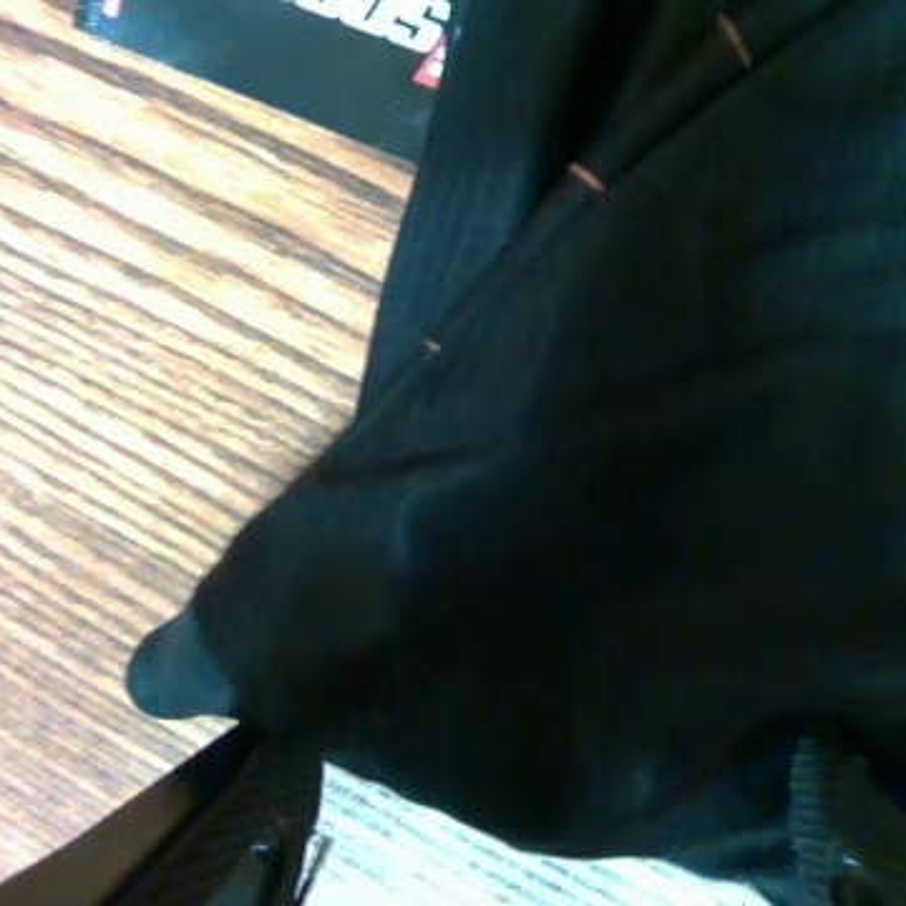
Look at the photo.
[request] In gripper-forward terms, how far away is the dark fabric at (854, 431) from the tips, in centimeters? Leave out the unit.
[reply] 0.8
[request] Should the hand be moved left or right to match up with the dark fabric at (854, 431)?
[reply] right
